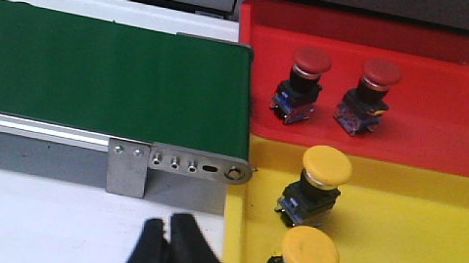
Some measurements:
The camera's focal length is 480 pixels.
Input: Starting from the middle of the photo, should the arm slide left or right to touch the dark red-capped push button at (310, 60)?
A) right
B) left
Output: A
Input: Suppose the yellow button at (310, 256) were placed in the dark red-capped push button at (310, 60)'s spot. Would it appear larger in the camera image than it does now?
A) no
B) yes
Output: A
Input: If a radar at the camera scanned the scene, which of the yellow button at (310, 256) or the dark red-capped push button at (310, 60) would give the longer echo delay?
A) the dark red-capped push button
B) the yellow button
Output: A
